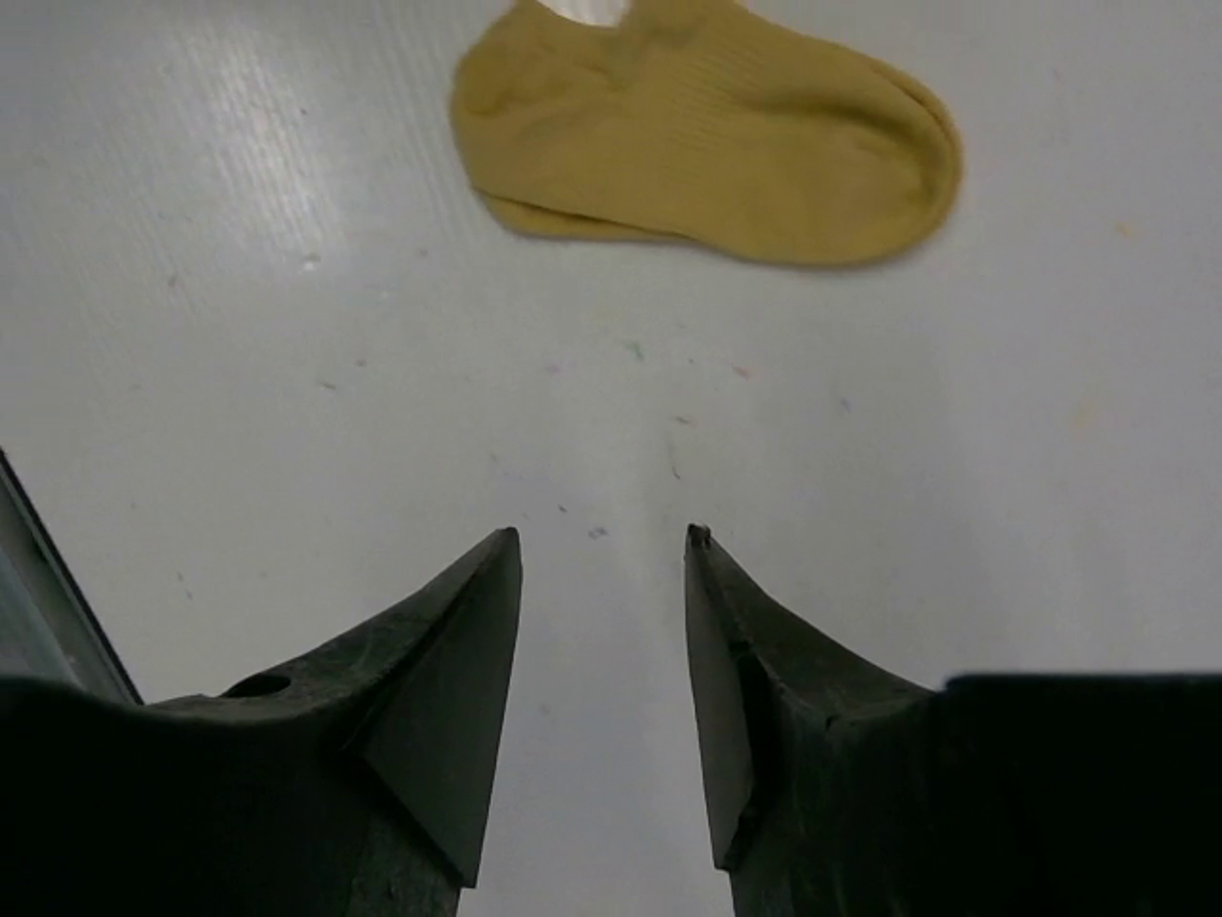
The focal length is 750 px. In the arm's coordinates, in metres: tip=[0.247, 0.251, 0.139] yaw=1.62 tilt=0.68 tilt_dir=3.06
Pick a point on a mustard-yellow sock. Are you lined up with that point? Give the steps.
Mustard-yellow sock: pixel (739, 134)
Spot straight below the gripper: (579, 437)
Gap right in the image: about 0.053 m
Gap up in the image: about 0.102 m
Image right, in the arm's axes = (cos(yaw), sin(yaw)) = (cos(1.62), sin(1.62)) = (-0.049, 0.999)
Image up, in the arm's axes = (-sin(yaw), cos(yaw)) = (-0.999, -0.049)
Move = gap right * image right + gap up * image up = 0.053 * (-0.049, 0.999) + 0.102 * (-0.999, -0.049) = (-0.104, 0.048) m
New position = tip + move = (0.247, 0.251) + (-0.104, 0.048) = (0.143, 0.299) m
Length of the move = sqrt((-0.104)^2 + 0.048^2) = 0.115 m
Lined up (within 0.02 m)? 0.115 >= 0.02, so no
